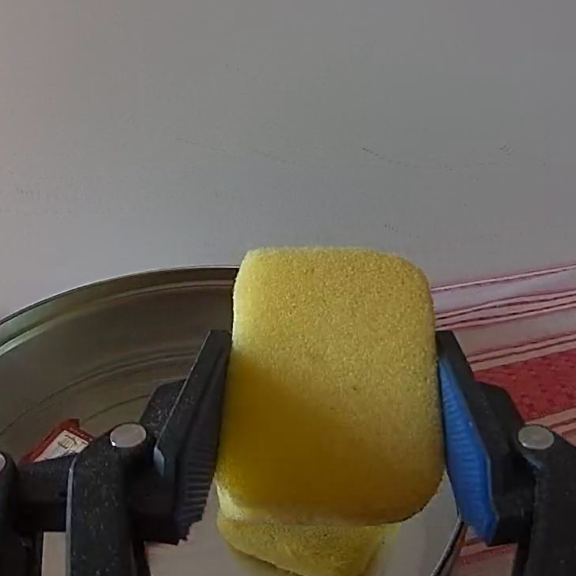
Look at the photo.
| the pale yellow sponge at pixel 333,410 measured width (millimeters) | 45 |
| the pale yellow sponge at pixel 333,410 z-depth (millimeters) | 94 |
